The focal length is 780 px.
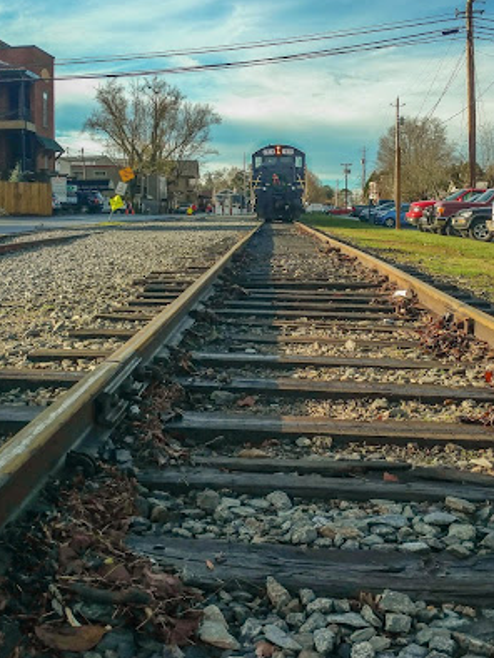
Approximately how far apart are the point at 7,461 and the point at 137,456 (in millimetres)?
781

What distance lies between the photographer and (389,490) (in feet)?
9.51

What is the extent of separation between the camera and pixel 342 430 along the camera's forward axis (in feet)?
11.6

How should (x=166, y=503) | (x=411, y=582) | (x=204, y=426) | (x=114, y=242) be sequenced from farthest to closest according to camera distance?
1. (x=114, y=242)
2. (x=204, y=426)
3. (x=166, y=503)
4. (x=411, y=582)

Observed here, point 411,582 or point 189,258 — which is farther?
point 189,258

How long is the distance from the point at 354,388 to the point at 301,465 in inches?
47.6

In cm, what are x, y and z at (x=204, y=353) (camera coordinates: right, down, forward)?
(-28, 16, 525)

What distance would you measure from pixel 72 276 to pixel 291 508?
810cm

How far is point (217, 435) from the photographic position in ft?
11.7

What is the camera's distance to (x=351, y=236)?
24230 millimetres

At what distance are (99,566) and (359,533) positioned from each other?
0.83m

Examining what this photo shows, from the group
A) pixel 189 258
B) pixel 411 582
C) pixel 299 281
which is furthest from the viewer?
pixel 189 258

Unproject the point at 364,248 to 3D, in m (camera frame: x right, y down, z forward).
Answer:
(2.54, -1.75, 16.78)

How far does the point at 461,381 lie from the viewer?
4.69 m

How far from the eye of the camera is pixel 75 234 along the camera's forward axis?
22813 millimetres

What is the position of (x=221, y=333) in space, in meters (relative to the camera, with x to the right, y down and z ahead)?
(-0.20, 0.03, 6.17)

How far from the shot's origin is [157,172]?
74518 mm

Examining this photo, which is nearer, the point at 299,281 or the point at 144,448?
the point at 144,448

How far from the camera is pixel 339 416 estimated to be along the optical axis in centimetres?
393

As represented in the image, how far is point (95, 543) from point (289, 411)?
6.08ft

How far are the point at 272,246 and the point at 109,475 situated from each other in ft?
48.2

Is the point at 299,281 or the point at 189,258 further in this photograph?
the point at 189,258

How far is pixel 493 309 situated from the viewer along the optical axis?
6946 mm
